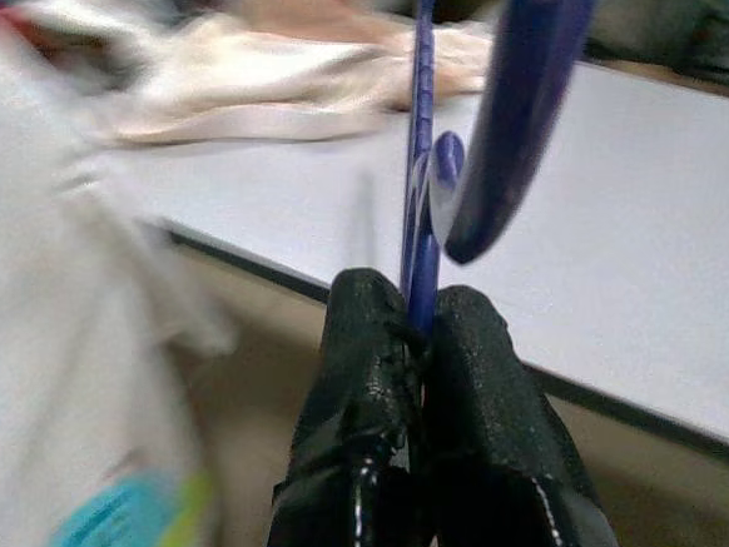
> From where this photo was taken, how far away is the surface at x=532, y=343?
10.0 inches
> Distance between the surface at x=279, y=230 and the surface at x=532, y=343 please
6.0 inches
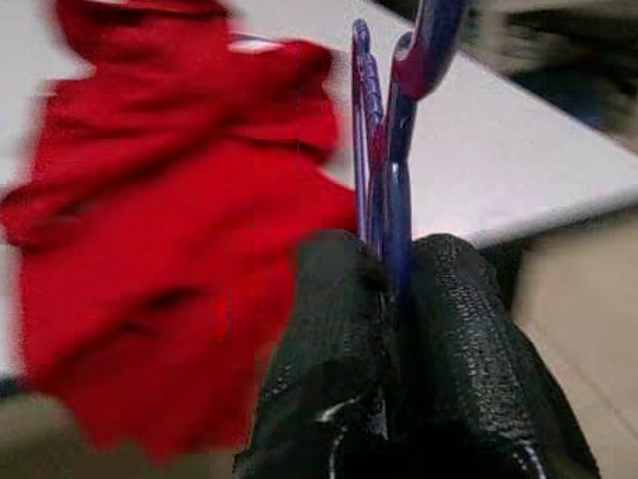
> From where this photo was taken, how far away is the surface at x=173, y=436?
9.6 inches
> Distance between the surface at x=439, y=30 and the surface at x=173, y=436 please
8.8 inches
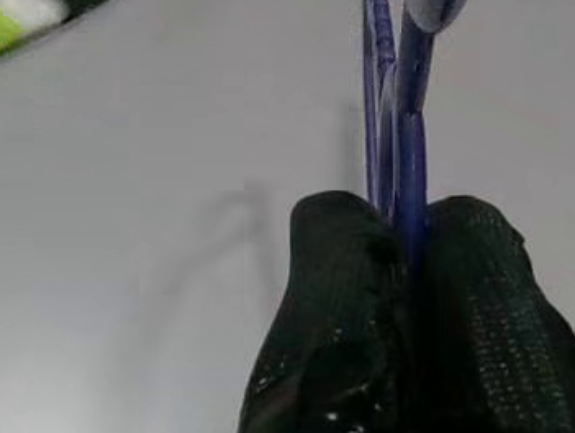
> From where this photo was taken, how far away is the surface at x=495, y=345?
2.5 inches
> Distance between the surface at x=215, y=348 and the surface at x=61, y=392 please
1.9 inches
